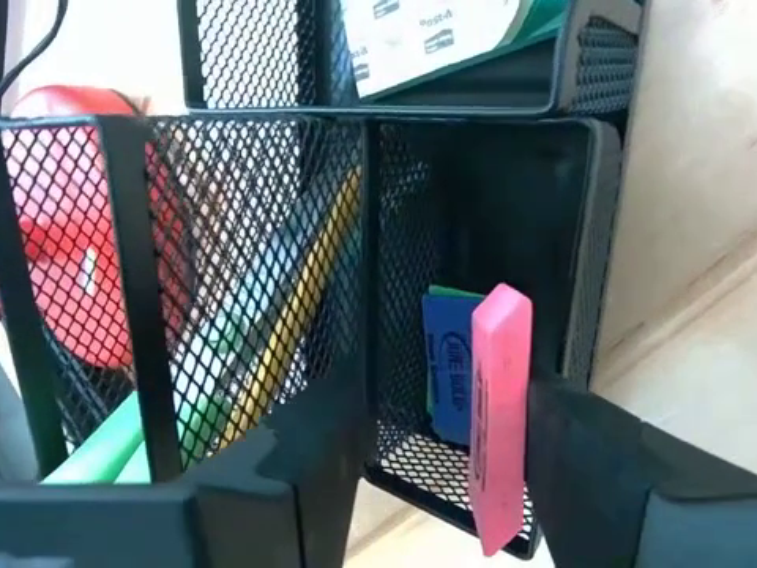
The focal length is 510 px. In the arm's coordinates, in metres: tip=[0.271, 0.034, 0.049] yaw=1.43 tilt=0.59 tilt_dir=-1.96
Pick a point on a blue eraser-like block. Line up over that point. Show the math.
Blue eraser-like block: pixel (445, 308)
Where the gripper would land: (520, 321)
Offset right in the image ≈ -0.019 m
Offset up in the image ≈ 0.003 m
Image right, in the arm's axes = (cos(yaw), sin(yaw)) = (cos(1.43), sin(1.43)) = (0.140, 0.990)
Image up, in the arm's axes = (-sin(yaw), cos(yaw)) = (-0.990, 0.140)
Move = offset right × image right + offset up × image up = -0.019 × (0.140, 0.990) + 0.003 × (-0.990, 0.140) = (-0.006, -0.018) m
New position = tip + move = (0.271, 0.034) + (-0.006, -0.018) = (0.265, 0.016) m
Distance to move = √((-0.006)² + (-0.018)²) = 0.019 m
Already lined up (within 0.02 m)? 0.019 < 0.02, so yes
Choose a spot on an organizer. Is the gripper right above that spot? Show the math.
Organizer: pixel (450, 191)
Where the gripper would land: (520, 321)
Offset right in the image ≈ -0.023 m
Offset up in the image ≈ 0.038 m
Image right, in the arm's axes = (cos(yaw), sin(yaw)) = (cos(1.43), sin(1.43)) = (0.140, 0.990)
Image up, in the arm's axes = (-sin(yaw), cos(yaw)) = (-0.990, 0.140)
Move = offset right × image right + offset up × image up = -0.023 × (0.140, 0.990) + 0.038 × (-0.990, 0.140) = (-0.041, -0.017) m
New position = tip + move = (0.271, 0.034) + (-0.041, -0.017) = (0.230, 0.017) m
Distance to move = √((-0.041)² + (-0.017)²) = 0.044 m
Lined up (within 0.02 m)? 0.044 ≥ 0.02, so no
